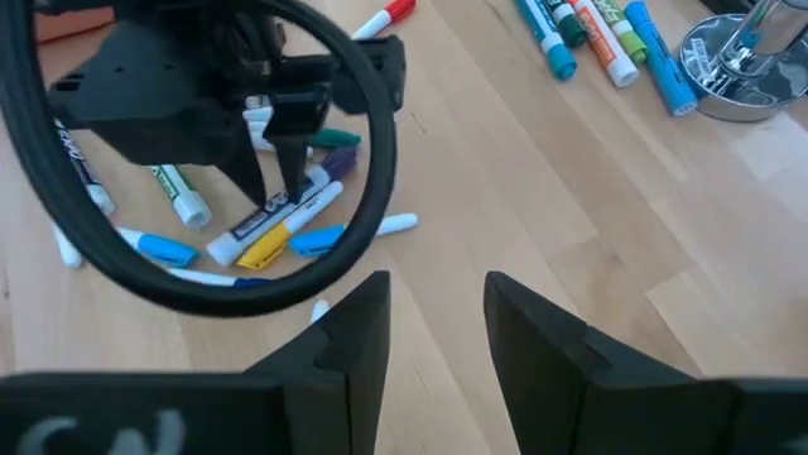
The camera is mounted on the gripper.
For alignment with the light blue cap at (559, 56), would you move the gripper left or right? Answer: Right.
Determine if the dark green marker at (571, 27) is positioned left of the end effector. Answer: No.
What's the approach-axis offset to the light blue cap at (559, 56) from the fingertips? Answer: 275 mm.
Tell me the along-axis distance from the gripper's tips to the dark green marker at (571, 27). Answer: 300 mm.
vertical offset of the light blue cap at (559, 56) from the tool axis in the gripper's own frame? Answer: 69 mm up.
